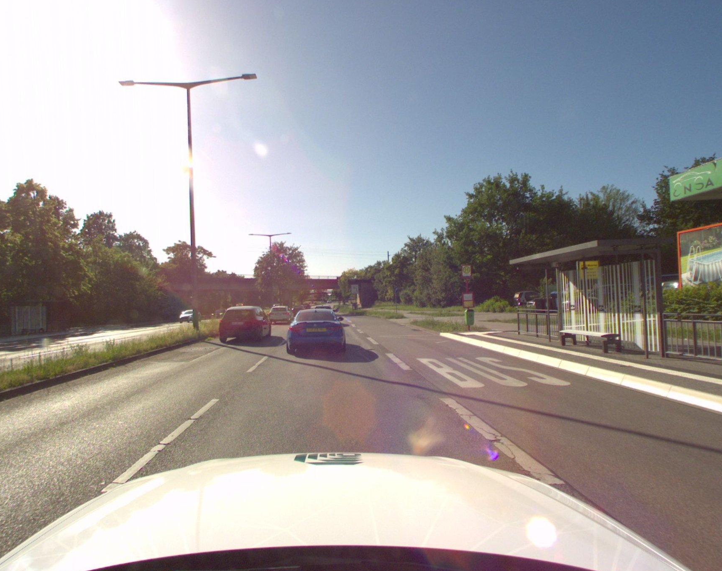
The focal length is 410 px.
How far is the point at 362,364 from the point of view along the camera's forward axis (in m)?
10.6

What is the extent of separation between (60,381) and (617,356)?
40.4 ft

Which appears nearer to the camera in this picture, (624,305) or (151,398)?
(151,398)

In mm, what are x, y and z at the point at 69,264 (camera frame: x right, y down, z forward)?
(-26136, -1823, 34215)

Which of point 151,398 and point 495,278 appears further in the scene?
point 495,278

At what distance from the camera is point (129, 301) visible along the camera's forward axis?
48041 millimetres

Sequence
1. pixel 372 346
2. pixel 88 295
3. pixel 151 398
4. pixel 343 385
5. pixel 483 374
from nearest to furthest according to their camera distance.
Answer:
1. pixel 151 398
2. pixel 343 385
3. pixel 483 374
4. pixel 372 346
5. pixel 88 295

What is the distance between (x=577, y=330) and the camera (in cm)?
1228

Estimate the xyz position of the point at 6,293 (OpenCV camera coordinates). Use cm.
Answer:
(-3228, 72, 3407)

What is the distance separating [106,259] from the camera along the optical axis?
148ft

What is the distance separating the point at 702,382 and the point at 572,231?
33.8m

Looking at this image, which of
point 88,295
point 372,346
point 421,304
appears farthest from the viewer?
point 421,304

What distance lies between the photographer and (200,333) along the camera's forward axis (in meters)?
17.9

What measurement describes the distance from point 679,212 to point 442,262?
854 inches

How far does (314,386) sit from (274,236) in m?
55.0

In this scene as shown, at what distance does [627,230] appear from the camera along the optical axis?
3595cm

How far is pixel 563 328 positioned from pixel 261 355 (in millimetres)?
9492

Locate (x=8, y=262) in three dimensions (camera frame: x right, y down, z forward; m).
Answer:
(-29.02, -1.88, 30.95)

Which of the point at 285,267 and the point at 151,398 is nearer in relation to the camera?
the point at 151,398

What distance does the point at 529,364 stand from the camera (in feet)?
34.1

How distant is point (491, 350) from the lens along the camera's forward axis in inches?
533

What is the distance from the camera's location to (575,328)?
12.8 metres

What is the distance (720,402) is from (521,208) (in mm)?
36891
